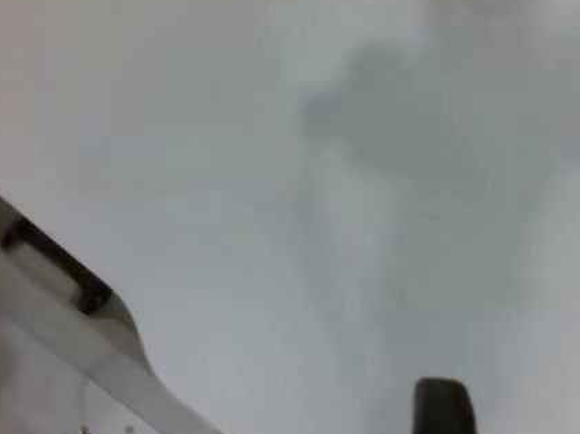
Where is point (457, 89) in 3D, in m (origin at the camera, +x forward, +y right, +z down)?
(0.412, 0.083, -0.064)

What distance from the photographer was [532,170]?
1.381ft

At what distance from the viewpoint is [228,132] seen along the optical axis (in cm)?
42.7

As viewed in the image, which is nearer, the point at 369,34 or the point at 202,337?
the point at 369,34

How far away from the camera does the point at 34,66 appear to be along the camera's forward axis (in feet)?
1.394

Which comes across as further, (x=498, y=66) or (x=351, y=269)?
(x=351, y=269)

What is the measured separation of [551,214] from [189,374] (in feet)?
0.702

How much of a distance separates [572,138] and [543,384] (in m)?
0.137

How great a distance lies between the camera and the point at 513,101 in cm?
41.2

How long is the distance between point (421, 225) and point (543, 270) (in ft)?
0.228

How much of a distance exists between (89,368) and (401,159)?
0.209m

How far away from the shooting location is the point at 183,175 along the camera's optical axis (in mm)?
435

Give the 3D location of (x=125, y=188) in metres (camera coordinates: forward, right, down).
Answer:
(0.439, -0.085, -0.015)

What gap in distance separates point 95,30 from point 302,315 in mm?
181

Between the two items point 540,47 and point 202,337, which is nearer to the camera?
point 540,47

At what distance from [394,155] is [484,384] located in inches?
5.47

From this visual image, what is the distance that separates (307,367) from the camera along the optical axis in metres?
0.461

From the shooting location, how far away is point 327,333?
17.89 inches

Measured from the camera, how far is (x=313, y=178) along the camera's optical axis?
0.431 meters

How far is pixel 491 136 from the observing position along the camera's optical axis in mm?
418

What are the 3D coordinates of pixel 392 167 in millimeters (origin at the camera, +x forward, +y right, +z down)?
(426, 53, -25)
